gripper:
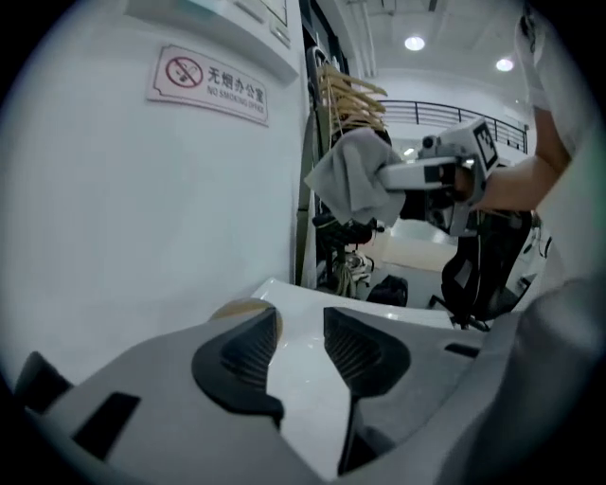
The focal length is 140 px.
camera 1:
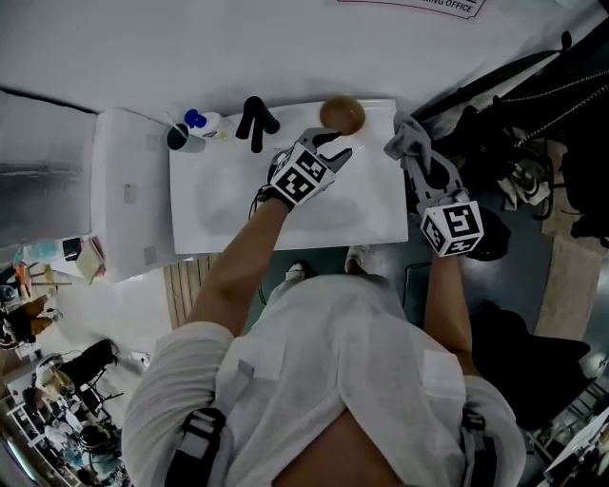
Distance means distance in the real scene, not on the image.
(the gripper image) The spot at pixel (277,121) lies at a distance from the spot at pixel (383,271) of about 176.8 centimeters.
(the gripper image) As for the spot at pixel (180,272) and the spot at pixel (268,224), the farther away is the spot at pixel (268,224).
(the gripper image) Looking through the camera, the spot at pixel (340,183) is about 14.5 centimeters away.
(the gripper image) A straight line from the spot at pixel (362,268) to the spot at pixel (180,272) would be 125.9 centimeters long.
